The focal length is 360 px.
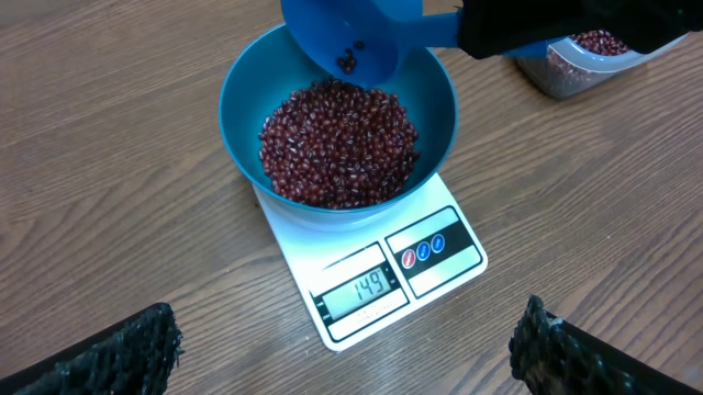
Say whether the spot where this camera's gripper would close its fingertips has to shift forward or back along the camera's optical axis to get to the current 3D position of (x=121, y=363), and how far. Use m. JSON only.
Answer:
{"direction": "back", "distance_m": 0.021}

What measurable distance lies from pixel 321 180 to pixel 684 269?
337 millimetres

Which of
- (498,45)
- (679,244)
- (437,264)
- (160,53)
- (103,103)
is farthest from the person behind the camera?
(160,53)

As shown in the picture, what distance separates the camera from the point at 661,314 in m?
0.304

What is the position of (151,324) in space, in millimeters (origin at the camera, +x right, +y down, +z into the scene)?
(-48, 30, 84)

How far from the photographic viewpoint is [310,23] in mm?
257

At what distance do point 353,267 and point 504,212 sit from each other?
6.10 inches

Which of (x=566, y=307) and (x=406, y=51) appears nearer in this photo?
(x=406, y=51)

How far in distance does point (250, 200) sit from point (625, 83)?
42.9 cm

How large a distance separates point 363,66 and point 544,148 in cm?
21.9

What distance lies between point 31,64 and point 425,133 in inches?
16.63

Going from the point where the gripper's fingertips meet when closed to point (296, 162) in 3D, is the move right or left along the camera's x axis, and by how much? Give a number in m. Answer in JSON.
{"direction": "left", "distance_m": 0.044}

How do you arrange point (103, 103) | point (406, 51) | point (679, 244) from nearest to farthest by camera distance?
point (406, 51), point (679, 244), point (103, 103)

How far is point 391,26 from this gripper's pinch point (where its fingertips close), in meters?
0.164

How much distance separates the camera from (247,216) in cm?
32.1

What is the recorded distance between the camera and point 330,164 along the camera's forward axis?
0.284 m

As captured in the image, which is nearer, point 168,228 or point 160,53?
point 168,228

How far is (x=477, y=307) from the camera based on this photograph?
29.9cm

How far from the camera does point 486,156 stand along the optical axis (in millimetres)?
356

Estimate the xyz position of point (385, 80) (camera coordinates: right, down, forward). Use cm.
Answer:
(2.2, -8.1, 24.6)

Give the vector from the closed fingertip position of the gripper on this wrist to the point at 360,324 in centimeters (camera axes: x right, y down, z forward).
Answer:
(0.7, 6.4, 18.1)

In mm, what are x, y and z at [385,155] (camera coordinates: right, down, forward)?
(25, -35, 287)

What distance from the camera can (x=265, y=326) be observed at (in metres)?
0.286

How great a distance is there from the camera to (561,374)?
7.9 cm

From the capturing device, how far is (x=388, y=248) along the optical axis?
29.5cm

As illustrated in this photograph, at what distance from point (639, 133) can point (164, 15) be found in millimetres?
545
